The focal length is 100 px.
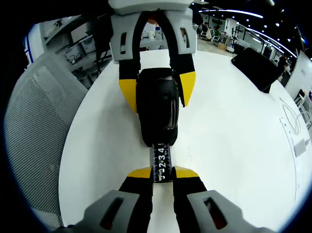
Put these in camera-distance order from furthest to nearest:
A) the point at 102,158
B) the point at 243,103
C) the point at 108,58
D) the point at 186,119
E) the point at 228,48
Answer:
1. the point at 228,48
2. the point at 108,58
3. the point at 243,103
4. the point at 186,119
5. the point at 102,158

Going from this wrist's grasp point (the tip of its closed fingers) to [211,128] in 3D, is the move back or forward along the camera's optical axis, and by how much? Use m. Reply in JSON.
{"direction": "forward", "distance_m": 0.030}

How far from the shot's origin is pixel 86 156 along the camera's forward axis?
5.16 inches

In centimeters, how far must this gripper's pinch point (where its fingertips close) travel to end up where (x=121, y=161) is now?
5.8

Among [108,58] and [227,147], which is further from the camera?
[108,58]

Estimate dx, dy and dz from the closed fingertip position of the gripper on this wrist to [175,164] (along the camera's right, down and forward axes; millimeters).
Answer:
(16, -2, 1)

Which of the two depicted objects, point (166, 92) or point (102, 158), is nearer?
point (166, 92)

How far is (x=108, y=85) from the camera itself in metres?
0.245

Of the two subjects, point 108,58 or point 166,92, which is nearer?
point 166,92

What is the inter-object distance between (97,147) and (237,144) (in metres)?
0.231

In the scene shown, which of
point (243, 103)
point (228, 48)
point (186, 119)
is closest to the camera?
point (186, 119)

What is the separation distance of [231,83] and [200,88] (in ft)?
0.401

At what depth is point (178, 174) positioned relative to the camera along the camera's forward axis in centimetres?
8.4

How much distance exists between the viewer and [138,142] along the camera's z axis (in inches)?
5.80

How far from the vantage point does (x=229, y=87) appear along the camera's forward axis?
8.90 inches

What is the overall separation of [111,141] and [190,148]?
0.398 feet

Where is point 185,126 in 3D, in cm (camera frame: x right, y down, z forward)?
(4.0, 1.1, 16.1)

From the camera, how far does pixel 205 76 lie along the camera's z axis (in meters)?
0.254

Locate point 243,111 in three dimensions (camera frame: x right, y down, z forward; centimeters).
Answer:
(18.7, -1.8, 17.5)

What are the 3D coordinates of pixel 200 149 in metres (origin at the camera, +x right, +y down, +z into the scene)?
(0.057, 0.043, 0.136)

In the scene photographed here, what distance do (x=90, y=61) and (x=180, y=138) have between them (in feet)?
3.960

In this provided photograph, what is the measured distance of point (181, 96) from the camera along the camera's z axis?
0.419 ft

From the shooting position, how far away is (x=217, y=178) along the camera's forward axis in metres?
0.108

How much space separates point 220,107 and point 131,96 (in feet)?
0.553

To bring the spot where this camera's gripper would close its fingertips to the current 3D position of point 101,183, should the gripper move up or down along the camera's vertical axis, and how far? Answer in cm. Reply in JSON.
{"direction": "down", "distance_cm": 3.0}

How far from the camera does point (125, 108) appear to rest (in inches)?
7.45

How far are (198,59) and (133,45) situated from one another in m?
0.339
